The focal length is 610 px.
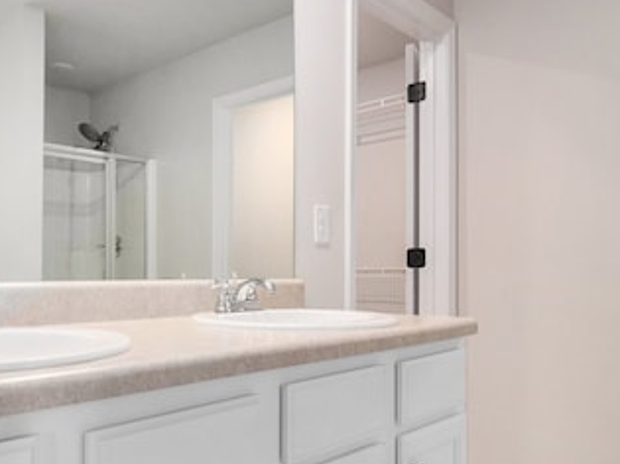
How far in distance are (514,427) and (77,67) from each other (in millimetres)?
2188

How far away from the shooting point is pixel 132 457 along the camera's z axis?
0.75 m

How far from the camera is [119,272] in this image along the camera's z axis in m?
1.46

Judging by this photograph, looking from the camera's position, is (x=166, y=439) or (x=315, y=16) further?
(x=315, y=16)

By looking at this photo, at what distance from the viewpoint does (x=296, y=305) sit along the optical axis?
6.23ft

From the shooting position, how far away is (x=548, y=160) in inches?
102

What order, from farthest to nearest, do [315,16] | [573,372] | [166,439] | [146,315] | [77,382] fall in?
[573,372], [315,16], [146,315], [166,439], [77,382]

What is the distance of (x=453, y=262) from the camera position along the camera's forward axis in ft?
8.97

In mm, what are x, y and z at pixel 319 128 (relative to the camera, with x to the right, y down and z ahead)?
(21, -330, 2035)

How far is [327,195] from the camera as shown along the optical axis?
205 centimetres

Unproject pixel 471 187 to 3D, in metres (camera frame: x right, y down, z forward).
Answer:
(0.68, -0.18, 2.76)

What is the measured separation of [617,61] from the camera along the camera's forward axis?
247 centimetres

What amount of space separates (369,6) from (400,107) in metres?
1.46

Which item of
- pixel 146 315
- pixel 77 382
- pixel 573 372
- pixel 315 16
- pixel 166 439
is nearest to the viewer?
pixel 77 382

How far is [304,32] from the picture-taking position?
1.98 m

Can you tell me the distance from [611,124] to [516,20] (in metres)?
0.60

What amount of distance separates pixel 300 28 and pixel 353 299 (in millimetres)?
906

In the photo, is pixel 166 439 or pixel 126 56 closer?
pixel 166 439

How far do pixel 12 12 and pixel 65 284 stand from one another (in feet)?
1.95

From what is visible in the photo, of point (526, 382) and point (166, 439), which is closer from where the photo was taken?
point (166, 439)

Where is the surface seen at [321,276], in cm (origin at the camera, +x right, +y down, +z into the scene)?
(3, 15, 202)

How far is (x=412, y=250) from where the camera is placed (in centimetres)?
275

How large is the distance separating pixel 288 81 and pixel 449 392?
1.03 m
